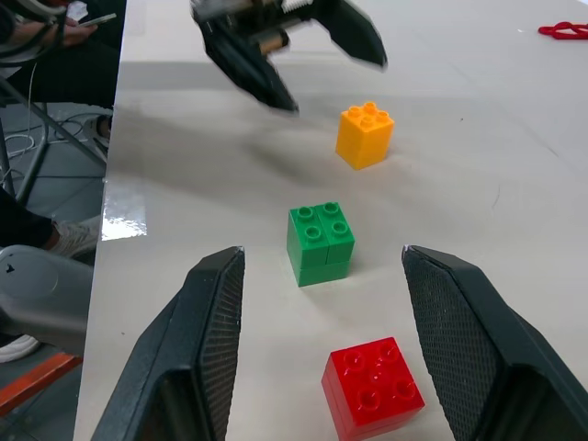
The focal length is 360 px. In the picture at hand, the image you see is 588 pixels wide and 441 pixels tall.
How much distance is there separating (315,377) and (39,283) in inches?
12.35

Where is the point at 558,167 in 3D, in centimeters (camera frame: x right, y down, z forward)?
(22.8, -4.4, 30.4)

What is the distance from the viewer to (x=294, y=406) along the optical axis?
0.557 feet

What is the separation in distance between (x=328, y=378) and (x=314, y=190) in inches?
5.63

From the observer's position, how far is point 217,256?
3.49 inches

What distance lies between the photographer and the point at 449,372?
7.6 centimetres

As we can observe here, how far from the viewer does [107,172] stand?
0.924ft

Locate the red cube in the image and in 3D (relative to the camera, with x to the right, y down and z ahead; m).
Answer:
[372, 387], at (0.033, 0.067, 0.144)

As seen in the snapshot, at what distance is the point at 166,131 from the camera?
0.32m

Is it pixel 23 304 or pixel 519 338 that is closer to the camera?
pixel 519 338

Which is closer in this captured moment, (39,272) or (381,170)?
(381,170)

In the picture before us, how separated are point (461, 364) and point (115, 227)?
231 millimetres

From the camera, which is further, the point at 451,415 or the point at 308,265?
the point at 308,265

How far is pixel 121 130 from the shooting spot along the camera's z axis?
31.7cm

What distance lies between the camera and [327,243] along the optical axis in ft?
0.64

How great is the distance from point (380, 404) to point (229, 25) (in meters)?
0.23

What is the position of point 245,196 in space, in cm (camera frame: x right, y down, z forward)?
(-3.2, -1.7, 26.5)

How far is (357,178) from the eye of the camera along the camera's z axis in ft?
0.93
